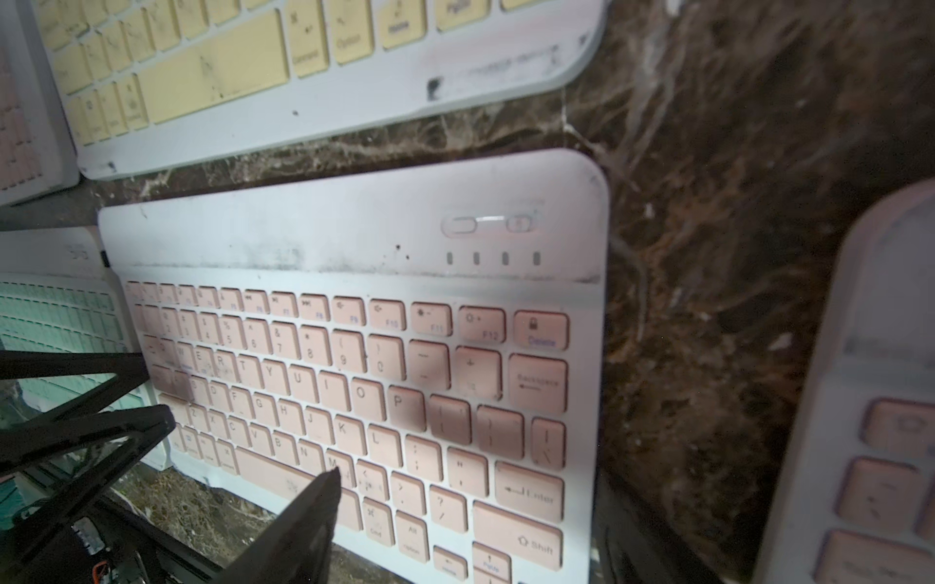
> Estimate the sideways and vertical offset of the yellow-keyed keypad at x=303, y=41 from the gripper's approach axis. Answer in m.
left by 0.05 metres, up by 0.11 metres
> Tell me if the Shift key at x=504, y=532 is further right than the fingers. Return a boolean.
true
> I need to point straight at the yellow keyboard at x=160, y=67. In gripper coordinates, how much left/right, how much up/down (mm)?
left by 119 millimetres, up by 107 millimetres
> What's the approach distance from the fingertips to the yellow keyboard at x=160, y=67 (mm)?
around 88 millimetres
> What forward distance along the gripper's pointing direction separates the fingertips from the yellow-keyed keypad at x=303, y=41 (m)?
around 0.06 metres
